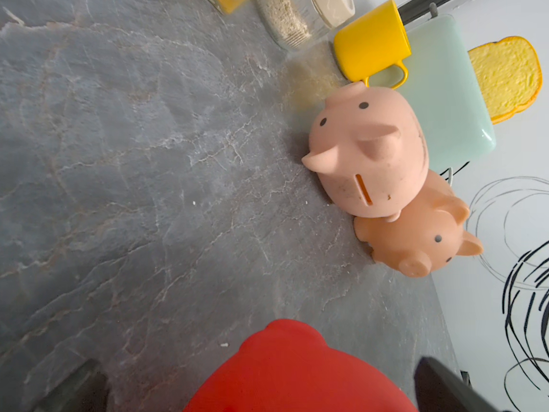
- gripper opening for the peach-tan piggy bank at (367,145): 103 mm
